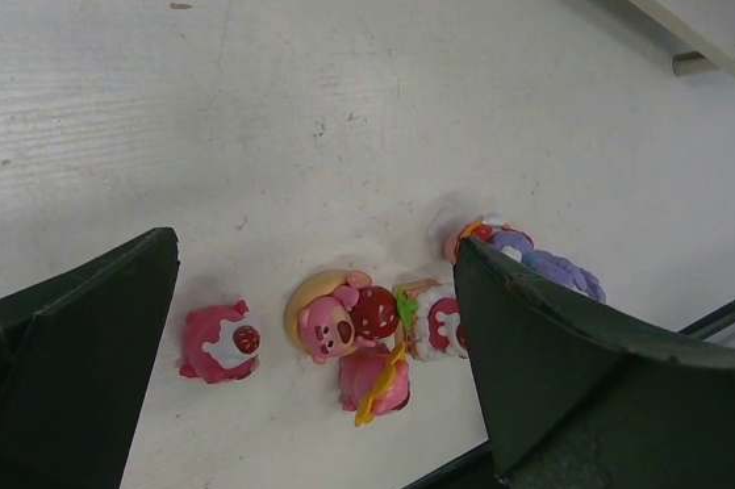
Prompt: in the image, relative to the strawberry cake at pixel column 439, row 317, is the pink cake toy at pixel column 218, row 342 left or right? Format: JSON
Response: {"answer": "left"}

Prompt: Keeping the pink bear at pixel column 331, row 321 where it is, which way must the pink cake toy at pixel column 218, row 342 be moved to reach it, right or left? Format: JSON
Response: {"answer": "right"}

Prompt: Moving forward 0.8 inches, would the gripper's fingertips go farther than the pink bear at pixel column 331, row 321? Format: JSON
Response: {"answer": false}

Prompt: In the direction the gripper is pointing, would moving 5.7 inches take the fingertips beyond the strawberry cake at pixel column 439, row 317? Format: JSON
Response: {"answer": true}

